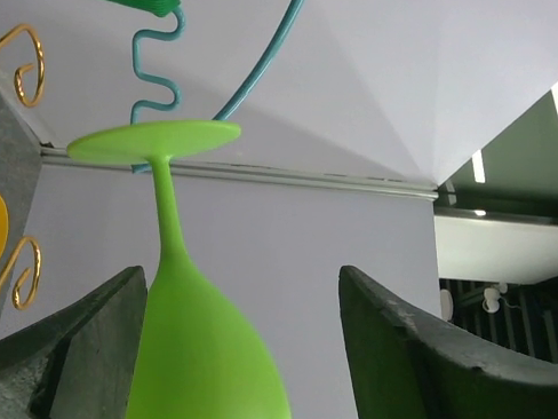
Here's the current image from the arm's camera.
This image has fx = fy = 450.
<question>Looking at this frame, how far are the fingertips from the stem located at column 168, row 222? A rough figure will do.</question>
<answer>About 2 inches</answer>
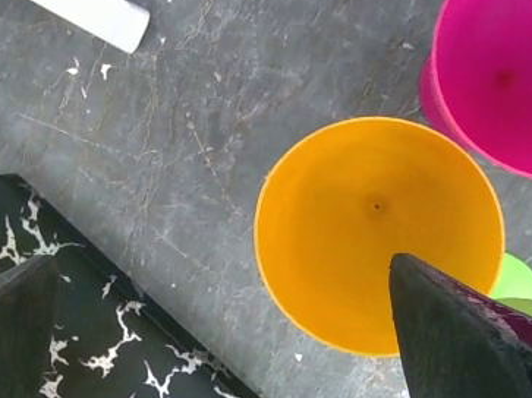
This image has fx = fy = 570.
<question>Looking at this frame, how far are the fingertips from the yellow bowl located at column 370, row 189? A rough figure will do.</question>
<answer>About 6 inches</answer>
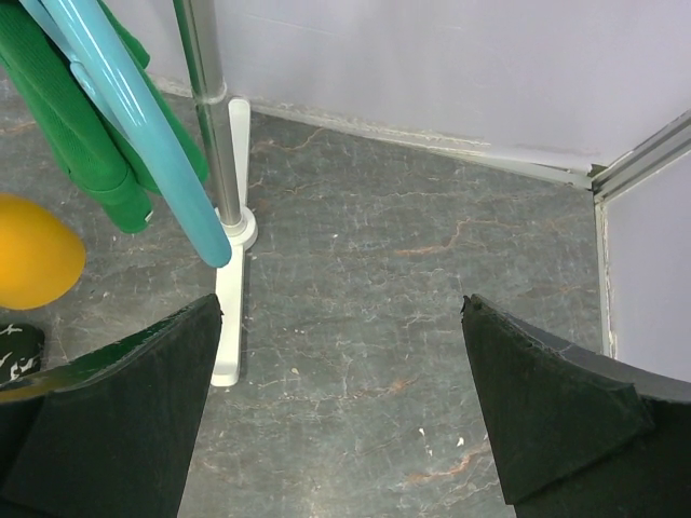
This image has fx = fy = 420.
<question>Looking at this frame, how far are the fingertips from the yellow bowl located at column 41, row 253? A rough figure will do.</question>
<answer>About 12 inches</answer>
